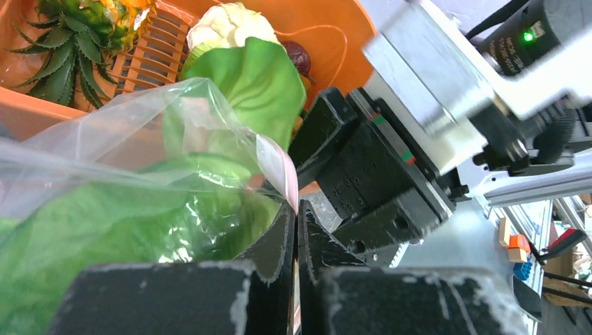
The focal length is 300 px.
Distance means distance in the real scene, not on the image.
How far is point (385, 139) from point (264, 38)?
285mm

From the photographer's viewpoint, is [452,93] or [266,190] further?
[266,190]

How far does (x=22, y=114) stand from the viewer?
0.576ft

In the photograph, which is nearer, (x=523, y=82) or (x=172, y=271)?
(x=172, y=271)

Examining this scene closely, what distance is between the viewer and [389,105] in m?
0.151

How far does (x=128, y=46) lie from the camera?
1.052ft

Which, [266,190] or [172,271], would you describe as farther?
[266,190]

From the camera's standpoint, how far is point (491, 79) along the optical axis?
0.092m

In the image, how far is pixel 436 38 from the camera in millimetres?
97

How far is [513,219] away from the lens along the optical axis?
2.769 ft

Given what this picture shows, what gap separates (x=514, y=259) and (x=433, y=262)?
34.4 centimetres

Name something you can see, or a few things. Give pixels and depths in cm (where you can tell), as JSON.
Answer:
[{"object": "pinkish zipper", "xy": [279, 171], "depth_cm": 14.1}, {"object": "purple fruit", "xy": [297, 56]}, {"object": "pineapple", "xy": [84, 31], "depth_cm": 27.6}]

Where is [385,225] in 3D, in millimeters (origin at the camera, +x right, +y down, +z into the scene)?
(42, 28, 148)

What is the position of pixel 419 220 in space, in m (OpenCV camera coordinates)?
(0.053, 0.023, 0.135)

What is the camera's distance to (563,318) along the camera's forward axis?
230.7 cm

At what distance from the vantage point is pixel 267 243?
3.62 inches

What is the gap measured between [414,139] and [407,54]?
5.2 centimetres

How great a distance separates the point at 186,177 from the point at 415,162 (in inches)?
4.44
